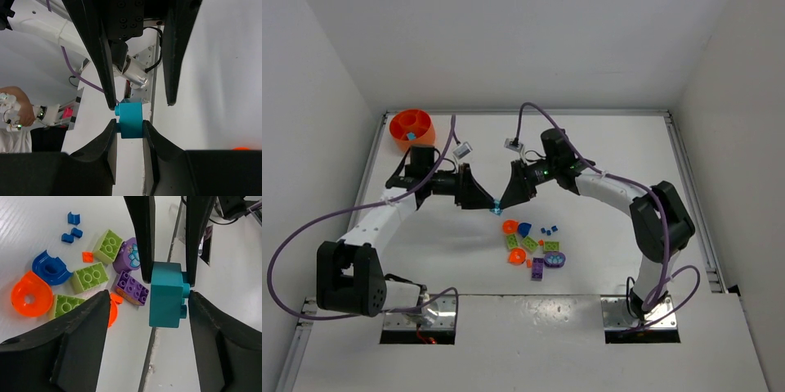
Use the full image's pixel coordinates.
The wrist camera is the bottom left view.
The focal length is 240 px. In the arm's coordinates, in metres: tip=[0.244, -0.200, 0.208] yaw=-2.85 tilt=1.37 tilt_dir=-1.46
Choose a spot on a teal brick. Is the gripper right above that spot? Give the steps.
Teal brick: pixel (165, 295)
Where the gripper would land: (147, 297)
Offset right in the image ~ 0.003 m
Offset up in the image ~ -0.002 m
Image right, in the arm's axes = (cos(yaw), sin(yaw)) = (cos(-2.85), sin(-2.85)) = (-0.958, -0.287)
Image up, in the arm's axes = (-sin(yaw), cos(yaw)) = (0.287, -0.958)
Move = offset right * image right + offset up * image up = 0.003 * (-0.958, -0.287) + (-0.002) * (0.287, -0.958) = (-0.003, 0.001) m
Goal = tip + move = (0.244, -0.200) + (-0.003, 0.001) = (0.241, -0.199) m
Distance to move = sqrt((-0.003)**2 + 0.001**2) = 0.003 m
Lined up (within 0.02 m)? 0.003 < 0.02, so yes
